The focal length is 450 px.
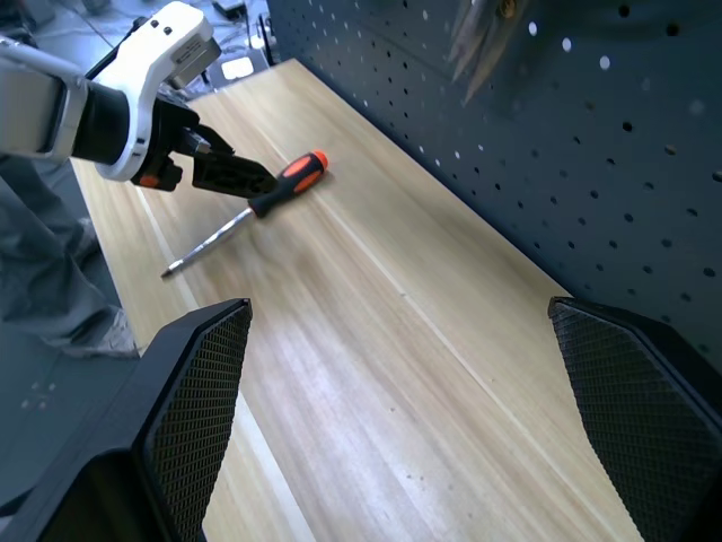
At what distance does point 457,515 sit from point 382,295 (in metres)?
0.157

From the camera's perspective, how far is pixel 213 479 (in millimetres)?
79

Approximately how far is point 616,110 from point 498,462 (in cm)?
20.8

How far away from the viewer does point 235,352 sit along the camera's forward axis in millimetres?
93

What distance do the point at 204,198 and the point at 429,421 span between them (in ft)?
0.977

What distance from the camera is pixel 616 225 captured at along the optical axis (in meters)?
0.263

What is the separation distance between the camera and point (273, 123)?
490 millimetres

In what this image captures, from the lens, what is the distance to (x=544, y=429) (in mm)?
277

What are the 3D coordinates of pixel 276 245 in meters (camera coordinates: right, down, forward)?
(-0.069, -0.022, 0.389)

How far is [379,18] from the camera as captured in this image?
36.7 cm

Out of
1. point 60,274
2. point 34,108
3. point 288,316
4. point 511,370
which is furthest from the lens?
point 60,274

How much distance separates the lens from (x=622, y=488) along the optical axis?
0.255 ft

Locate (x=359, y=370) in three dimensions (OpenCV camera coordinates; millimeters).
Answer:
(2, 70, 313)

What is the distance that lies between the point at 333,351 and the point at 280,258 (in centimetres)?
10.2

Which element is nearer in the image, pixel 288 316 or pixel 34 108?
pixel 34 108

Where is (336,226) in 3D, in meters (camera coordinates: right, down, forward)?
(-0.017, -0.039, 0.392)

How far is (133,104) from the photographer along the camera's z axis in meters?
0.291

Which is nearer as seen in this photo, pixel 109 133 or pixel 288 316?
pixel 109 133

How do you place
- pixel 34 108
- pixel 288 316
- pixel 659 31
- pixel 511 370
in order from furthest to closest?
pixel 288 316
pixel 511 370
pixel 34 108
pixel 659 31

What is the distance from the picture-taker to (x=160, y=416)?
0.061 m

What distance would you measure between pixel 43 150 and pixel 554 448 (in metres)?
0.360

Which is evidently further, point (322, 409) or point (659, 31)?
point (322, 409)

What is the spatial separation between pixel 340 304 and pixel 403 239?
0.258ft
